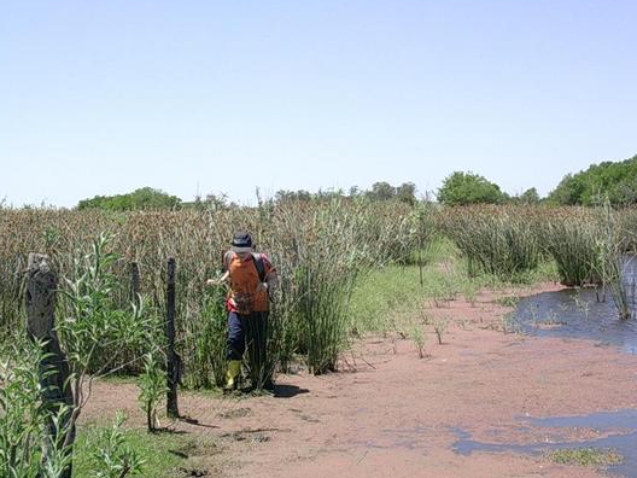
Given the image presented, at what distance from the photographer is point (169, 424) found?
8190mm

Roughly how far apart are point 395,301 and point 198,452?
10028 mm

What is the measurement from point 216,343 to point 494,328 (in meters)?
6.21

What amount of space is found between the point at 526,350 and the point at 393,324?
8.84 ft

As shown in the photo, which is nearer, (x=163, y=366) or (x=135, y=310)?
(x=135, y=310)

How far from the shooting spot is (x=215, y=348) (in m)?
9.88

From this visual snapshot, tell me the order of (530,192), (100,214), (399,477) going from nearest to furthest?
(399,477) < (100,214) < (530,192)

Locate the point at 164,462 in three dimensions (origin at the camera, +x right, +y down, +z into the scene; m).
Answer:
(-1.26, 1.83, 6.93)

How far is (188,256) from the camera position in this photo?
10239 millimetres

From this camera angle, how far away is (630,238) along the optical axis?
28.8 m

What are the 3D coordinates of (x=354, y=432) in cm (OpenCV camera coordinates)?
(34, 186, 816)

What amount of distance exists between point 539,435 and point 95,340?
495 cm

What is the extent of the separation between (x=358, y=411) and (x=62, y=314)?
4.09 meters

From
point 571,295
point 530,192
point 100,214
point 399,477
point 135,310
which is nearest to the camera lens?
point 135,310

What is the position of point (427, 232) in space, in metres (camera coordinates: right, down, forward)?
(3.33, -0.20, 26.17)

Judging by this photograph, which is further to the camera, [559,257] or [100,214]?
[559,257]

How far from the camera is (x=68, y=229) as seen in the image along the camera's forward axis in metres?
12.3

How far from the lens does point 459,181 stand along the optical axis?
5818cm

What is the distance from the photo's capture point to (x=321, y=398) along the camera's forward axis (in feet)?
31.4

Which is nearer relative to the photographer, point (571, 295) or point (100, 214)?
point (100, 214)

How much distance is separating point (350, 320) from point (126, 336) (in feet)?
31.5

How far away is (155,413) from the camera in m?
7.87

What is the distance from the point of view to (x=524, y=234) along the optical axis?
21.8 m
